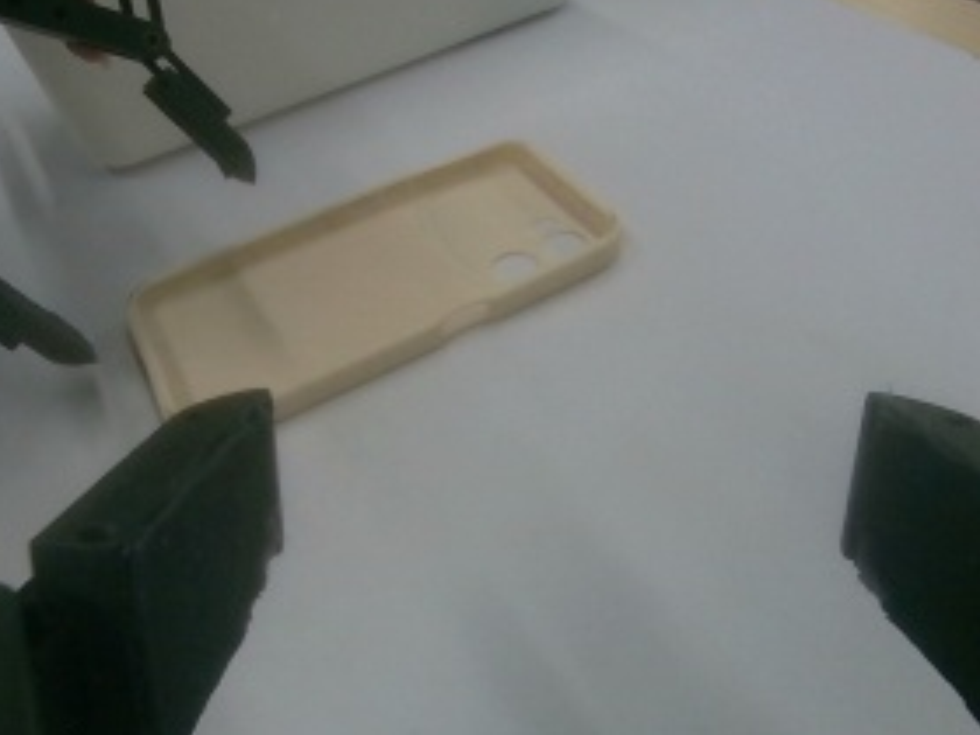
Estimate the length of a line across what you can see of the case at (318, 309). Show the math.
Real size ~ 17.1 cm
Opposite edges: (148, 377), (594, 199)
Apparent size = sqrt((594 - 148)**2 + (377 - 199)**2) = 480 px
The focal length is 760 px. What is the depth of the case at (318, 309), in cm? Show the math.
Distance = focal length * real size / apparent size = 760 * 17.1 / 480 = 27.1 cm
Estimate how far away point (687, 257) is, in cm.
27.5
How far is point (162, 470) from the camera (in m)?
0.077
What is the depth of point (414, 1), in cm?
35.6
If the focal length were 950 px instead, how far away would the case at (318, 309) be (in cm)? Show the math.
Distance = focal length * real size / apparent size = 950 * 17.1 / 480 = 33.8 cm
